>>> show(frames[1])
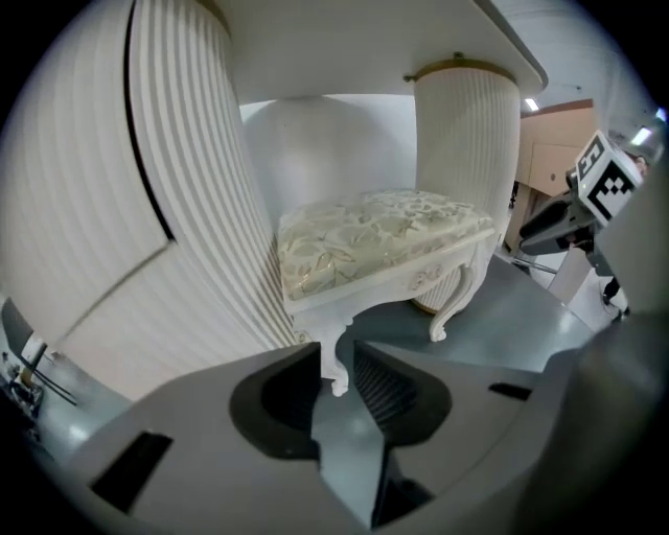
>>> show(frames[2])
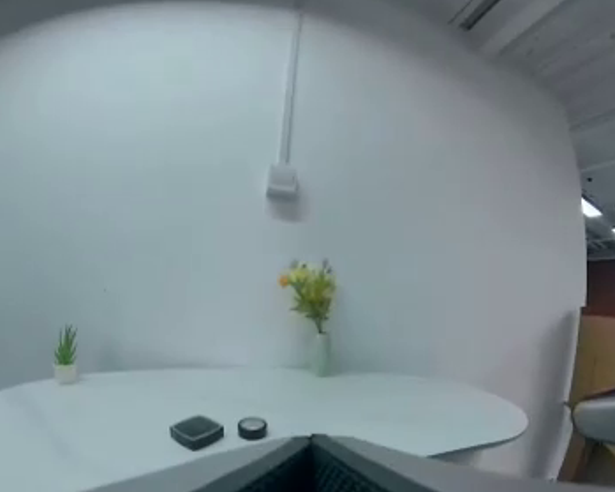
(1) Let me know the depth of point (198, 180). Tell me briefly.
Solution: I'd say 80.2 cm.
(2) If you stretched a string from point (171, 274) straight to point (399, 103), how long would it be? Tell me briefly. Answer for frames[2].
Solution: About 100.3 cm, straight-line.
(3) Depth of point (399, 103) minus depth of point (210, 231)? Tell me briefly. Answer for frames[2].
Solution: 18.9 cm more distance.
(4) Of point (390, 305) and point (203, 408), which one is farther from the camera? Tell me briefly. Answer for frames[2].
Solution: My answer is point (390, 305).
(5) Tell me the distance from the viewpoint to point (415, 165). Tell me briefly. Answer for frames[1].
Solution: I'd say 45.5 cm.
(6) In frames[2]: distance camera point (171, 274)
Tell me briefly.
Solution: Depth: 74.6 cm.
